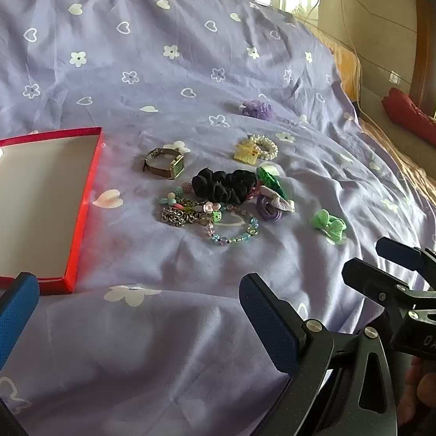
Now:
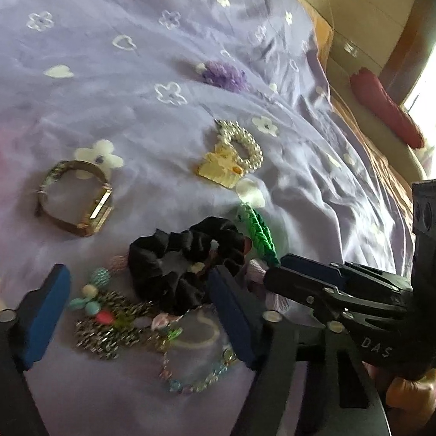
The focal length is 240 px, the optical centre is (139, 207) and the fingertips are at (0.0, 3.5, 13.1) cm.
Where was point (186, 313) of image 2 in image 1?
[223, 208]
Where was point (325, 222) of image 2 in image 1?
[326, 185]
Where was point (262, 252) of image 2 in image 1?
[270, 186]
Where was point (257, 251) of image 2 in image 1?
[267, 185]
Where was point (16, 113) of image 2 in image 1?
[126, 129]
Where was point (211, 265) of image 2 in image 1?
[238, 189]
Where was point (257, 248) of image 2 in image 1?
[267, 184]
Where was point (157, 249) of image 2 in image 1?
[206, 176]
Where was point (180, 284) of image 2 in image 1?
[217, 186]
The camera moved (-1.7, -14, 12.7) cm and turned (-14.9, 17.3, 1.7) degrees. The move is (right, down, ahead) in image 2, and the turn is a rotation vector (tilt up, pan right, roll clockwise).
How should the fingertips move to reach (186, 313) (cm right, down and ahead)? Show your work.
Same point in image 1: (223, 208)
Lens distortion: large, but it has little effect on this depth
Without the rotation = (223, 208) rotated by (14.9, -17.3, -1.7) degrees = (148, 144)
Shift in y = 144 - 313 = -169 px
Pixels from centre = 144 - 207 = -63 px
Depth = (focal length * move down - pixels from centre * move ahead) / shift = (240 * (-14) - (-63) * 12.7) / (-169) = (-3360 - (-800.1)) / (-169) = -2559.9 / (-169) = 15.1 cm
Right of the camera: about 3.2 cm
Down from the camera: about 7.3 cm
From the fingertips = (right, down, depth) - fingertips = (3.2, 7.3, 15.1) - (0.0, 3.5, 13.1) = (3.2, 3.8, 2.0) cm
Between the fingers? no
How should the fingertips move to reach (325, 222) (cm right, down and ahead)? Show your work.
Same point in image 1: (326, 185)
Lens distortion: too large to triangulate
Estimated depth: about 20.1 cm
Right of the camera: about 20.1 cm
Down from the camera: about 1.7 cm
From the fingertips = (right, down, depth) - fingertips = (20.1, 1.7, 20.1) - (0.0, 3.5, 13.1) = (20.1, -1.8, 7.0) cm
Between the fingers? no
